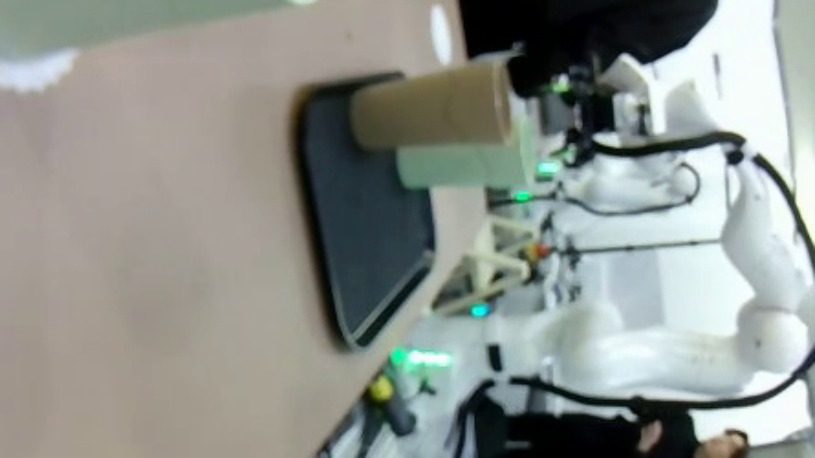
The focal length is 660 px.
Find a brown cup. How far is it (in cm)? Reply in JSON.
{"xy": [451, 107], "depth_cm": 55.9}
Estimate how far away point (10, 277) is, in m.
0.300
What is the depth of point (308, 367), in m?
0.583
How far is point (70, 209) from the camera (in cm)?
33.9
